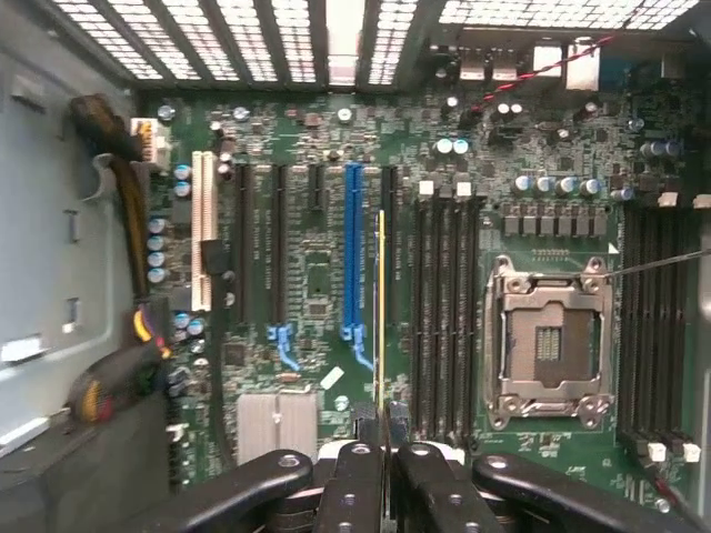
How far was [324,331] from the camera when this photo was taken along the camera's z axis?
0.835 feet

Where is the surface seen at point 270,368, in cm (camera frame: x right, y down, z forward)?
(-4.9, 5.6, 25.4)

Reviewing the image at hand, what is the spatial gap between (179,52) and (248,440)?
0.203 meters

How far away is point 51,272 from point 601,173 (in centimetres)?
28.8

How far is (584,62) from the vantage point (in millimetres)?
225

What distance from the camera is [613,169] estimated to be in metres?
0.256

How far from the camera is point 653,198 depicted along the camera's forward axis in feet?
0.788

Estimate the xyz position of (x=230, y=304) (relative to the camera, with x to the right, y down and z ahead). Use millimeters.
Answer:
(-71, 19, 252)

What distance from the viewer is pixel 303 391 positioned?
0.830 feet

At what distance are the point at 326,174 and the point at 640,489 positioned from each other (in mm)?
269

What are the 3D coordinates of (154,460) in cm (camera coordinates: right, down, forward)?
(-9.8, 9.3, 21.4)

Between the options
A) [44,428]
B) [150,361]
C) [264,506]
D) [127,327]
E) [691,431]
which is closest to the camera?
[264,506]

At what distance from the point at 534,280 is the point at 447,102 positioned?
0.372 ft

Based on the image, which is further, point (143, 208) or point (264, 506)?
point (143, 208)

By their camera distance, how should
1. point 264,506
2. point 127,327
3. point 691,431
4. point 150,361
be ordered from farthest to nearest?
point 691,431
point 127,327
point 150,361
point 264,506

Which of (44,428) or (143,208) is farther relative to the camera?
(143,208)

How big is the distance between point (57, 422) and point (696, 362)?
33.7 cm

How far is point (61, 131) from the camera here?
0.595 feet

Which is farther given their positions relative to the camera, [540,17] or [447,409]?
[447,409]

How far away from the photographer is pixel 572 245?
0.846 feet

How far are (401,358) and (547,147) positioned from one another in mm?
151

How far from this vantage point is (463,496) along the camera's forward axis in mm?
85

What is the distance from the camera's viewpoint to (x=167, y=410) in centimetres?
24.7
